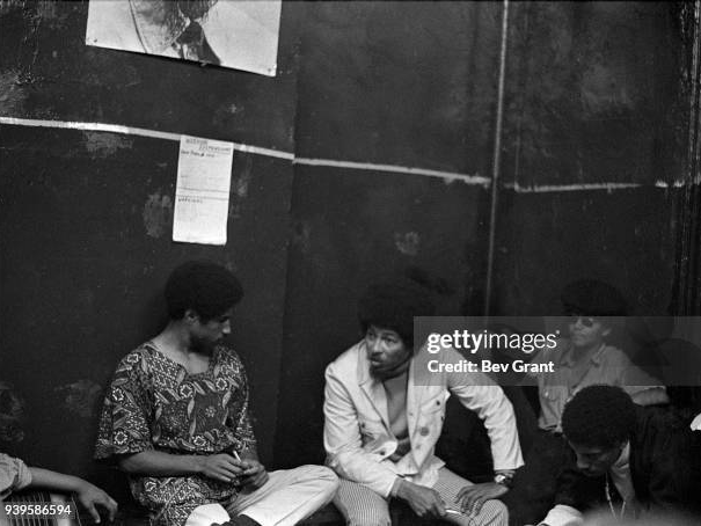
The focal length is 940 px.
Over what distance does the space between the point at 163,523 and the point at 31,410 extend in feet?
2.50

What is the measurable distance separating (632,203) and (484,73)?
4.13 feet

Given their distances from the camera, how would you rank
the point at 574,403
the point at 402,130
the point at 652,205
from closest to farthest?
1. the point at 574,403
2. the point at 652,205
3. the point at 402,130

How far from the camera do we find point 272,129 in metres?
4.34

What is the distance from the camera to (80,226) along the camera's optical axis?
12.9 ft

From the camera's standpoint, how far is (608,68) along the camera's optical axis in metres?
4.60

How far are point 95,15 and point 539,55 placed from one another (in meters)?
2.35

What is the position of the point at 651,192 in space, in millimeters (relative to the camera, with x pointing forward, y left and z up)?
(4255, -1366, 318)

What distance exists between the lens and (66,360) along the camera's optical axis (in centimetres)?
392

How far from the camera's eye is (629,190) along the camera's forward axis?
4391mm

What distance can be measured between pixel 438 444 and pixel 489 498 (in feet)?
1.89

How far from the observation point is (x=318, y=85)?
4.83 metres

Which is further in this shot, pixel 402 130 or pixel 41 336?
pixel 402 130

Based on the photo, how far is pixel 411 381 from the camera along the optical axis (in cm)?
411

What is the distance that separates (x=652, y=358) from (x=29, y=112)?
2819 millimetres

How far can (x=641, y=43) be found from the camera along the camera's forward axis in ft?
14.5

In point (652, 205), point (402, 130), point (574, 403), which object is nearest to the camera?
point (574, 403)

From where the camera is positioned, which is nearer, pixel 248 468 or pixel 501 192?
pixel 248 468

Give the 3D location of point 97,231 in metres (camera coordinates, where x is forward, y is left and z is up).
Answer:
(3.97, 1.07, 0.13)

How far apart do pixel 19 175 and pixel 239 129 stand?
3.25 feet

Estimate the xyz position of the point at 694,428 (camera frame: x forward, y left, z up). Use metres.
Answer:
(3.65, -1.34, -0.64)

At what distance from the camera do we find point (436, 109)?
5.11m

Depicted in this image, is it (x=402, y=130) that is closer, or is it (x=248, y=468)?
(x=248, y=468)
